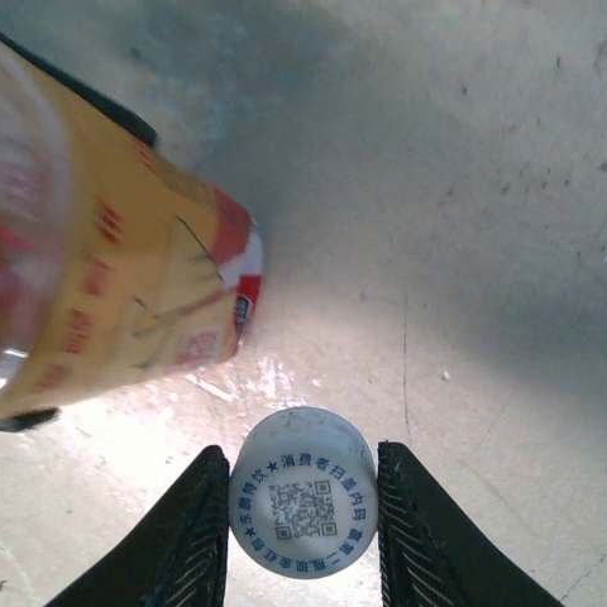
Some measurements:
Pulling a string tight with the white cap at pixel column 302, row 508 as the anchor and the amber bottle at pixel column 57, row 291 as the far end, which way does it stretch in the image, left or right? left
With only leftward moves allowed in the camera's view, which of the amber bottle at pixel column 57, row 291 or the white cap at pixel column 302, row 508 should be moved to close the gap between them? the white cap
